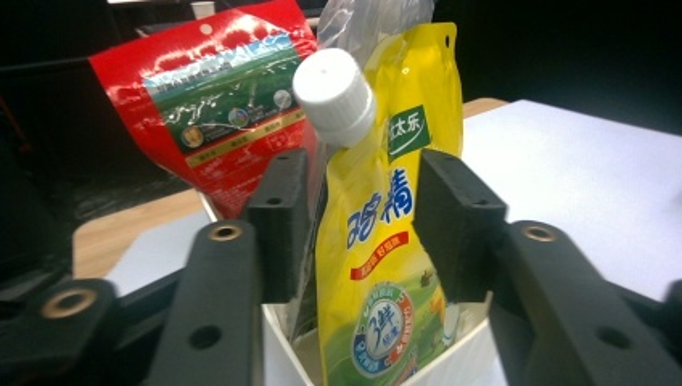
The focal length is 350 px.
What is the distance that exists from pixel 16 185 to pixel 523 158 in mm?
1484

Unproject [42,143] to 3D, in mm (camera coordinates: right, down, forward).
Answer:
(-1363, -226, 1580)

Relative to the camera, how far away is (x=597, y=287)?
0.201 feet

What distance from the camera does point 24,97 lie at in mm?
1444

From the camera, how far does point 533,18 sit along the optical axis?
3.106ft

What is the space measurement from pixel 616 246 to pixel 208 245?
39.0 cm

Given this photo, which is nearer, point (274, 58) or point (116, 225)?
point (274, 58)

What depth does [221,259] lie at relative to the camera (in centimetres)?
6.8

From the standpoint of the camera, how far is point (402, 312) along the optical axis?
16.5 cm

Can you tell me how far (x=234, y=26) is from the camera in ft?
0.85

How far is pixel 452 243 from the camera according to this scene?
86 mm

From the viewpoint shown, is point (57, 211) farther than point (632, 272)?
Yes

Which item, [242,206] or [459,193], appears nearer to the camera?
[459,193]

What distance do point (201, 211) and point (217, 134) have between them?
0.19 metres

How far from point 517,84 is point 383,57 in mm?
1080

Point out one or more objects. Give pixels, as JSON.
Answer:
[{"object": "white cap", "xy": [335, 95]}]

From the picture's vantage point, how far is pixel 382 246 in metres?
0.15

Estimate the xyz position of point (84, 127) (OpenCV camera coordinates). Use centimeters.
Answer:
(-114.0, -29.1, 153.7)
